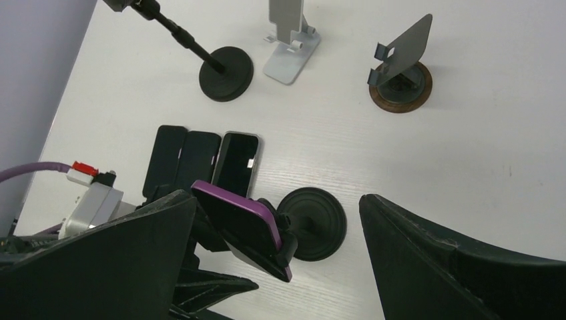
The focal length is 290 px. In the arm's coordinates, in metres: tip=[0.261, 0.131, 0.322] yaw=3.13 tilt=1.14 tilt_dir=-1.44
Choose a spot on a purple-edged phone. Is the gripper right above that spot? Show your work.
Purple-edged phone: pixel (240, 216)
Spot straight below the gripper: (338, 217)
Error right in the image ~ -0.047 m
Error up in the image ~ -0.008 m
Image right, in the arm's axes = (cos(yaw), sin(yaw)) = (cos(3.13), sin(3.13)) = (-1.000, 0.012)
Image up, in the arm's axes = (-sin(yaw), cos(yaw)) = (-0.012, -1.000)
Move = error right * image right + error up * image up = -0.047 * (-1.000, 0.012) + (-0.008) * (-0.012, -1.000) = (0.047, 0.007) m
Goal = tip + move = (0.261, 0.131) + (0.047, 0.007) = (0.308, 0.138) m
Distance to move = sqrt(0.047**2 + 0.007**2) = 0.048 m
Lined up (within 0.02 m)? 0.048 >= 0.02, so no
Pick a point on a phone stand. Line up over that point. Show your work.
Phone stand: pixel (294, 25)
Spot straight below the gripper: (338, 217)
Error right in the image ~ -0.048 m
Error up in the image ~ 0.294 m
Image right, in the arm's axes = (cos(yaw), sin(yaw)) = (cos(3.13), sin(3.13)) = (-1.000, 0.012)
Image up, in the arm's axes = (-sin(yaw), cos(yaw)) = (-0.012, -1.000)
Move = error right * image right + error up * image up = -0.048 * (-1.000, 0.012) + 0.294 * (-0.012, -1.000) = (0.044, -0.295) m
Goal = tip + move = (0.261, 0.131) + (0.044, -0.295) = (0.305, -0.164) m
Distance to move = sqrt(0.044**2 + (-0.295)**2) = 0.298 m
Already lined up (within 0.02 m)? 0.298 >= 0.02, so no
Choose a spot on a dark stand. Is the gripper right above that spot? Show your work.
Dark stand: pixel (227, 69)
Spot straight below the gripper: (338, 217)
Error right in the image ~ -0.194 m
Error up in the image ~ 0.277 m
Image right, in the arm's axes = (cos(yaw), sin(yaw)) = (cos(3.13), sin(3.13)) = (-1.000, 0.012)
Image up, in the arm's axes = (-sin(yaw), cos(yaw)) = (-0.012, -1.000)
Move = error right * image right + error up * image up = -0.194 * (-1.000, 0.012) + 0.277 * (-0.012, -1.000) = (0.191, -0.279) m
Goal = tip + move = (0.261, 0.131) + (0.191, -0.279) = (0.452, -0.148) m
Distance to move = sqrt(0.191**2 + (-0.279)**2) = 0.338 m
Lined up (within 0.02 m)? 0.338 >= 0.02, so no
